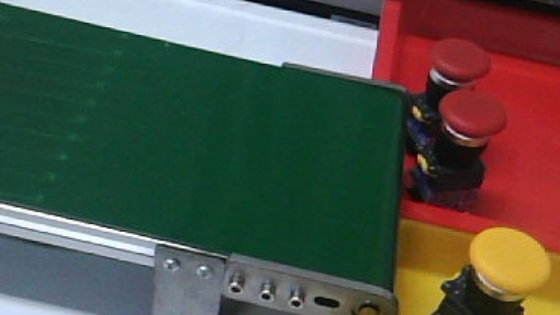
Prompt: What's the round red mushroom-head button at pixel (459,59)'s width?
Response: 3.5 centimetres

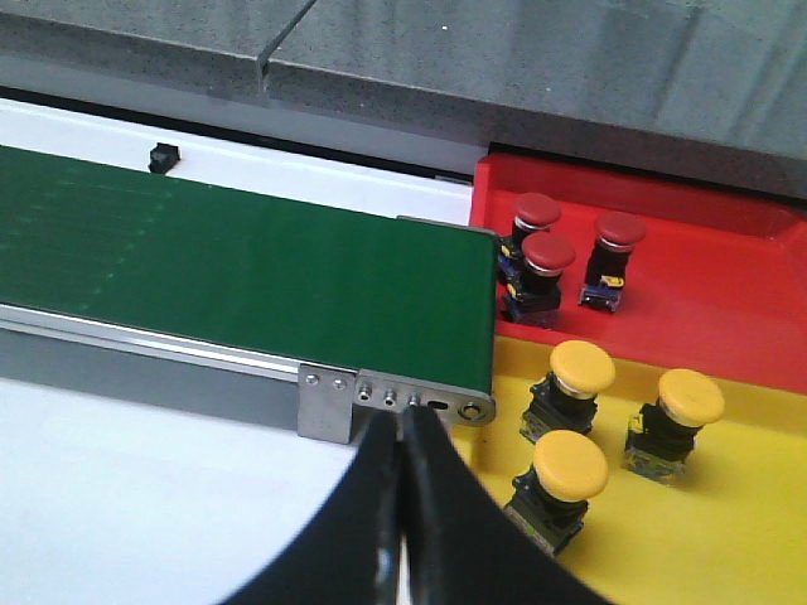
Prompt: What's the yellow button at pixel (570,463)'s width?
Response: 3.6 centimetres

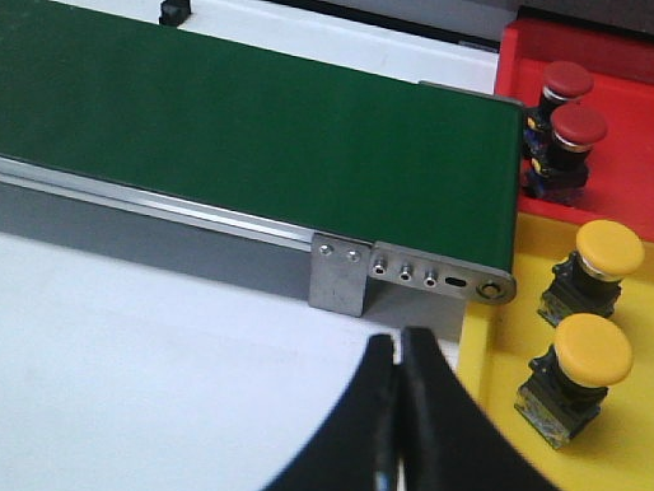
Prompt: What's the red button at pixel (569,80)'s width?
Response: 3.5 centimetres

